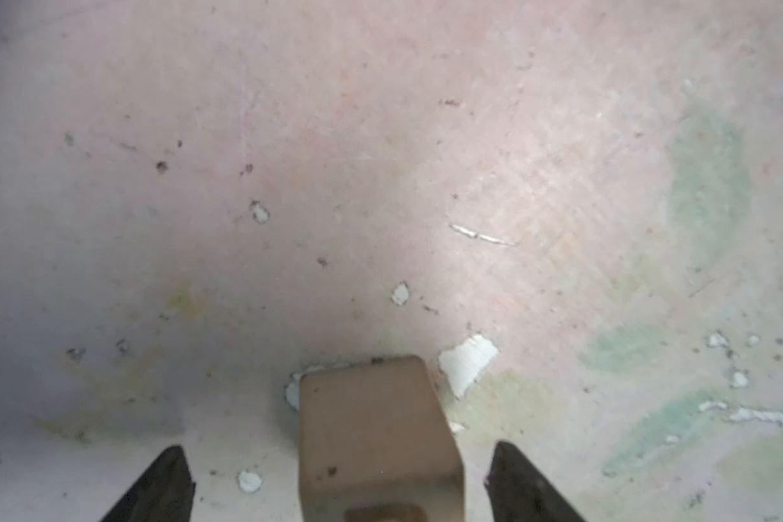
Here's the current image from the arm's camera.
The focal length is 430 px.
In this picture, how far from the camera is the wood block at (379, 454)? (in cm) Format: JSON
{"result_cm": 7.8}
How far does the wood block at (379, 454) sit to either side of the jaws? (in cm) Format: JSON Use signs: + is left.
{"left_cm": -0.7}
